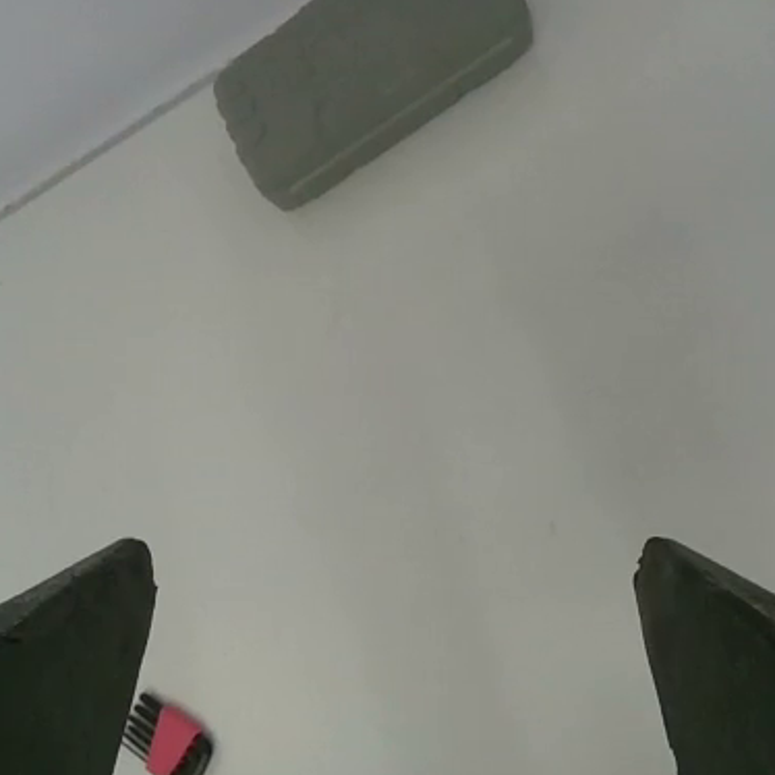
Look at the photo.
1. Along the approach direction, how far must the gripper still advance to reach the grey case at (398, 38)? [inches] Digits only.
16.6
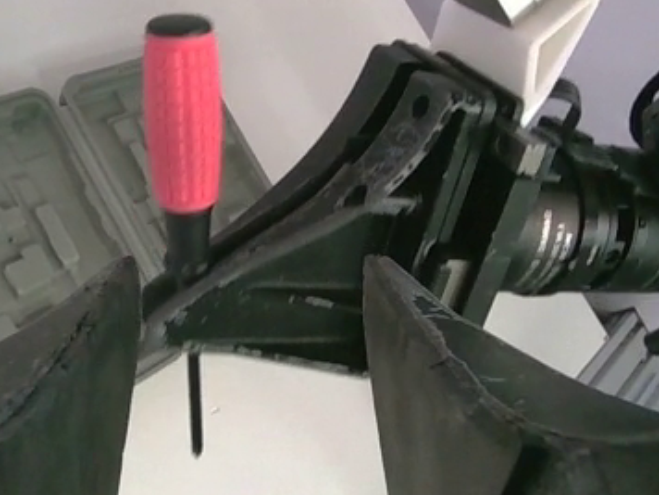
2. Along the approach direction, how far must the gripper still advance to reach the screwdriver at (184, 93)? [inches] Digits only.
2.5
